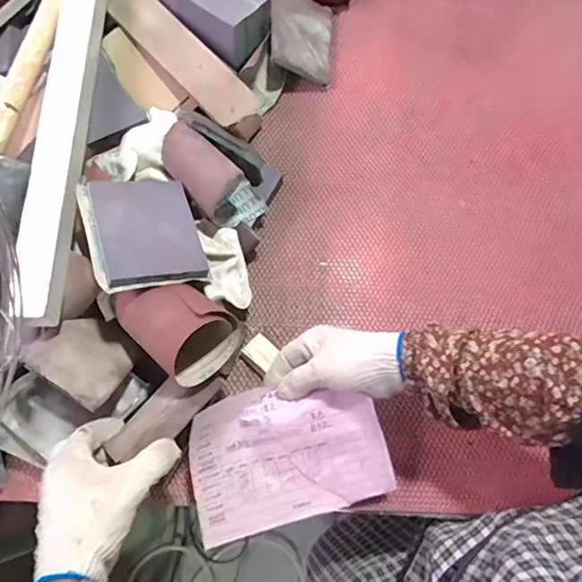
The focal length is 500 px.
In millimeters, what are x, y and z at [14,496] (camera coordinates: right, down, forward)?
(-295, 220, 534)

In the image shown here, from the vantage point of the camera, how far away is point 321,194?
65.2 centimetres

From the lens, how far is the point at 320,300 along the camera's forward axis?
0.605 meters

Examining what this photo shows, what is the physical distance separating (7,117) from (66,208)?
12.9 cm

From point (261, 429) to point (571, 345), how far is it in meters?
0.299

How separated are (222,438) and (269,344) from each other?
0.118 m

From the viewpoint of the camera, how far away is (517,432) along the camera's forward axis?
1.417 feet

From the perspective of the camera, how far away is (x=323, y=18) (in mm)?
684

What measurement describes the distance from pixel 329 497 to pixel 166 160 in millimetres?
403

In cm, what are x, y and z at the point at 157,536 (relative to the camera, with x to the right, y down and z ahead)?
(-29.9, 55.0, 111.7)

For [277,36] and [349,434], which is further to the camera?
[277,36]

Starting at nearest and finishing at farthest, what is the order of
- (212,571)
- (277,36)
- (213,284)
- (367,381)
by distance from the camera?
(367,381) < (213,284) < (277,36) < (212,571)

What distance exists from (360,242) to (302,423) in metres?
0.251

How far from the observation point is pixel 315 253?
62.3 cm

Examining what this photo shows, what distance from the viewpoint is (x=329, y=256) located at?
2.053ft

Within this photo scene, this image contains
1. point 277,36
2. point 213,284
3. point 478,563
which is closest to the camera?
point 478,563

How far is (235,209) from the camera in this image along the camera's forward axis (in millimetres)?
604

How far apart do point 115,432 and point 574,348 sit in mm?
416

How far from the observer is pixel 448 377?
433mm

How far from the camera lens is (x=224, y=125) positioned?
1.890ft

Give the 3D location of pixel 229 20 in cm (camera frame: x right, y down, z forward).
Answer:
(-7.3, -32.1, 59.1)

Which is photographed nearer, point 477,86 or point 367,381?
point 367,381

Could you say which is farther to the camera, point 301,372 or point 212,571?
point 212,571
